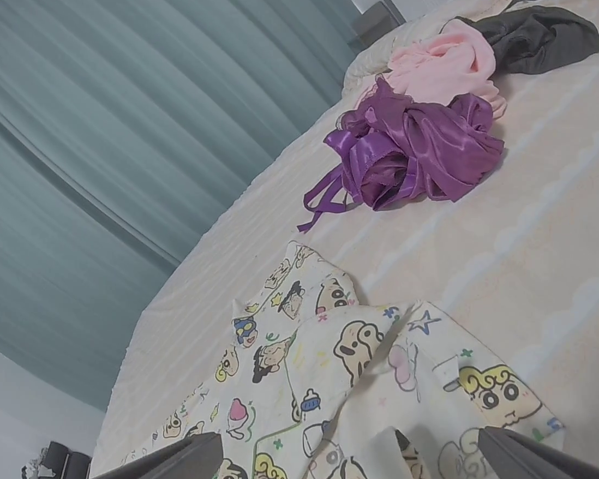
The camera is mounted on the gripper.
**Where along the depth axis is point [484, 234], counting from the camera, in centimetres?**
19.6cm

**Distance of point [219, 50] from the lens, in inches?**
51.6in

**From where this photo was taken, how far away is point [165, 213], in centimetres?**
153.7cm

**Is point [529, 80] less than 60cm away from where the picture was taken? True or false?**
true

